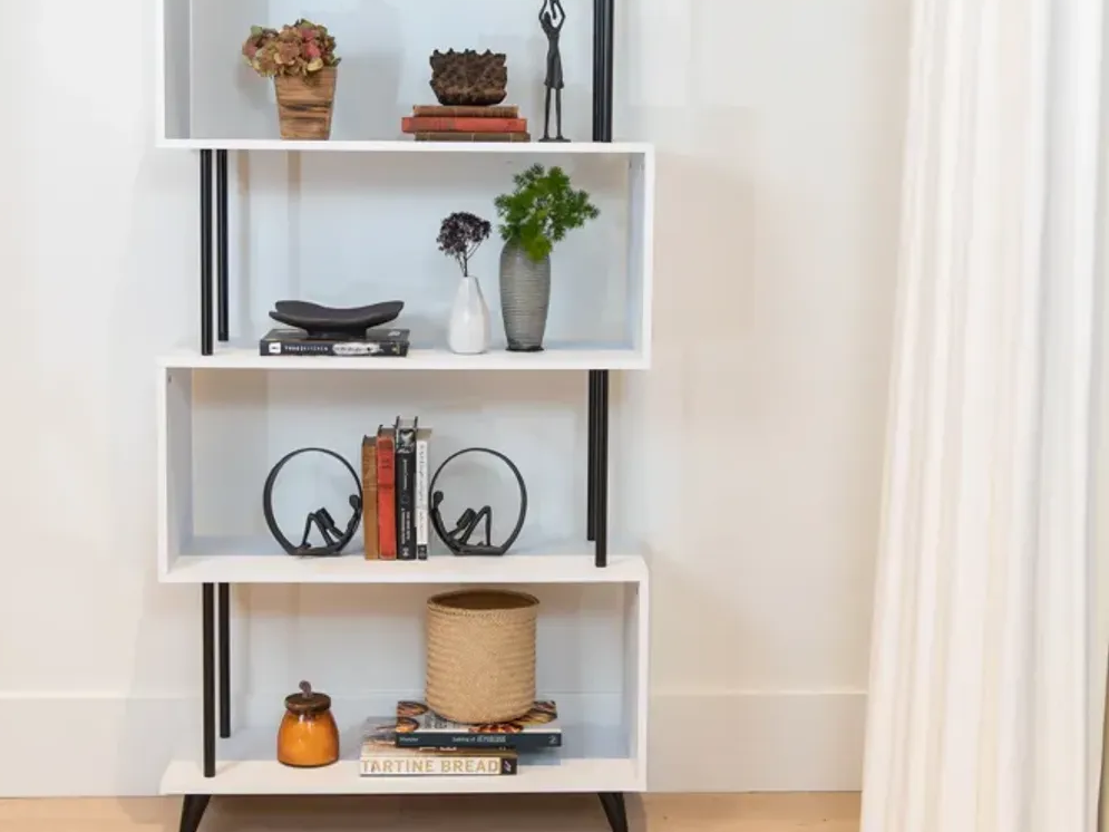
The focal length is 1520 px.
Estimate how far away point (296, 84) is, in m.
2.320
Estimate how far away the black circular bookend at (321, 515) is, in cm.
243.2
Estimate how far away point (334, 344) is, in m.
2.322
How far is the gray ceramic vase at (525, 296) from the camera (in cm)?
238.3
